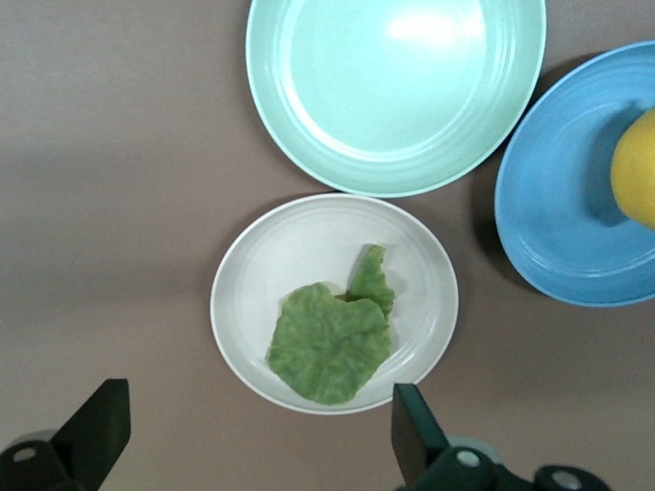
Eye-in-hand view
[request] The blue plate at pixel (569, 241) - right of the hand or not?
[reply] Yes.
[request] Determine the left-right offset of the wrinkled green lettuce leaf at pixel (330, 342) from the fingertips. Tell me briefly.
[reply] From here, 4.4 centimeters to the right.
[request] The mint-green plate at pixel (394, 63) relative to the end effector axis, up/down, as seen from the wrist camera? Tell me briefly.
[reply] Approximately 17.0 centimeters up.
[request] Given the gripper's current pointing direction, how far ahead of the fingertips is the blue plate at pixel (569, 241)? Tell me briefly.
[reply] About 19.7 centimeters.
